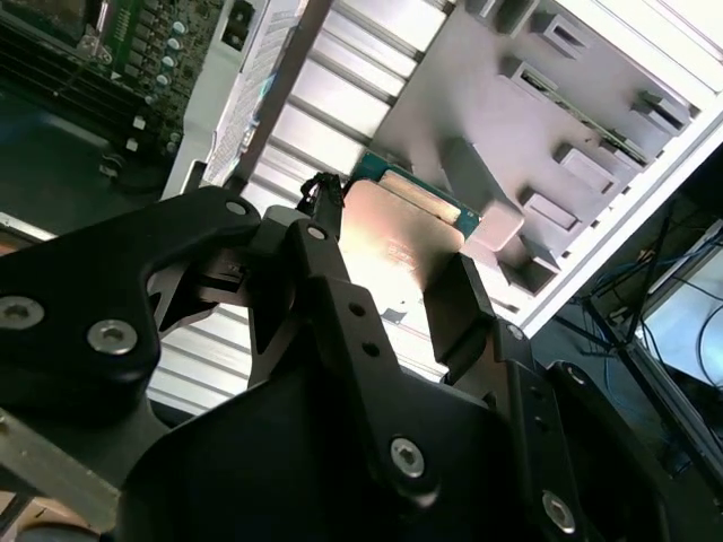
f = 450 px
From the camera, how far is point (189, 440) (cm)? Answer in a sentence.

Relative to the camera, point (189, 440) sits at a depth of 6 centimetres.

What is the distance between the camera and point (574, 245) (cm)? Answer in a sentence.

The range from the camera to point (574, 245) is 44 centimetres.

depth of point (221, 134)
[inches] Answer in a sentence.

Point (221, 134) sits 9 inches from the camera.

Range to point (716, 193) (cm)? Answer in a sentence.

The z-distance from the camera to point (716, 193) is 109 centimetres.

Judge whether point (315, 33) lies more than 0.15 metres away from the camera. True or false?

True.

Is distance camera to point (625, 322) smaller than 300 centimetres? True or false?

True.

